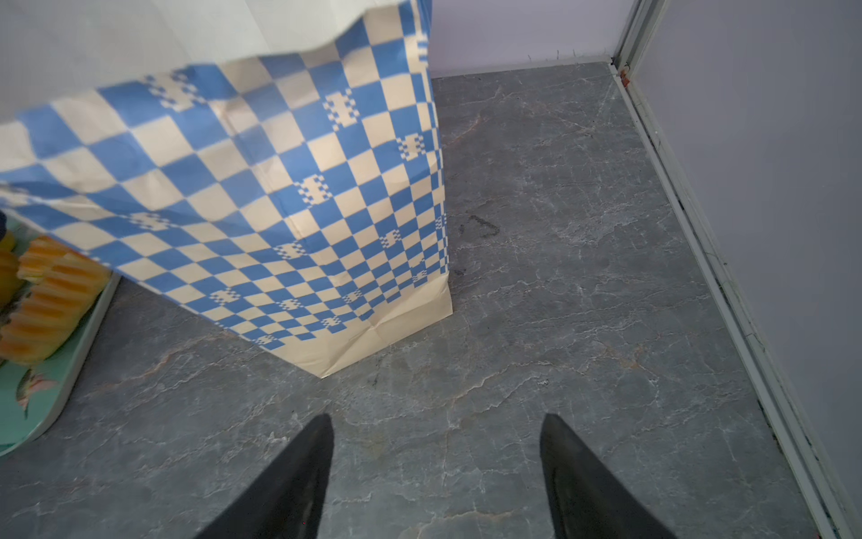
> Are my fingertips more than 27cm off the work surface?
no
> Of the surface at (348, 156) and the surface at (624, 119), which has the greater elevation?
surface at (348, 156)
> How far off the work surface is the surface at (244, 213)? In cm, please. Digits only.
22.7
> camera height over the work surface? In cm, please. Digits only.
32.0
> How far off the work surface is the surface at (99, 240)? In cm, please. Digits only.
23.6
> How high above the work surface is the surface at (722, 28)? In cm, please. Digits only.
9.6
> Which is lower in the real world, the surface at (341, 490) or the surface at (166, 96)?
surface at (341, 490)
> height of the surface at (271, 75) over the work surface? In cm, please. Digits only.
26.4
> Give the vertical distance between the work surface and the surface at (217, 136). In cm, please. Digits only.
25.4
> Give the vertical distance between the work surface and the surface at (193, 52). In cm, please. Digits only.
27.5
